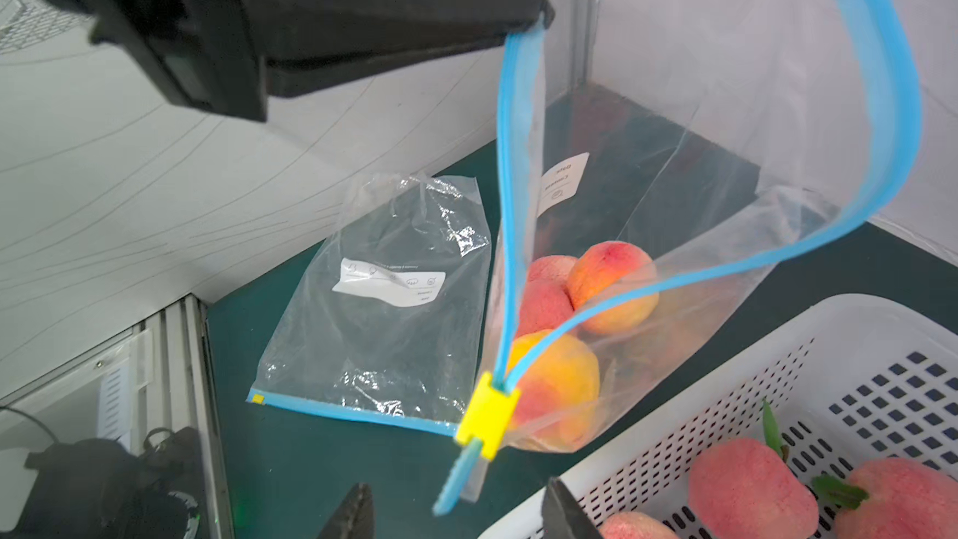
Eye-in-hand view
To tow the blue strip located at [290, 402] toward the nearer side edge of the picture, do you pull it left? yes
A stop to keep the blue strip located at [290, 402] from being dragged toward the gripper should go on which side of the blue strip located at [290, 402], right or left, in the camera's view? right
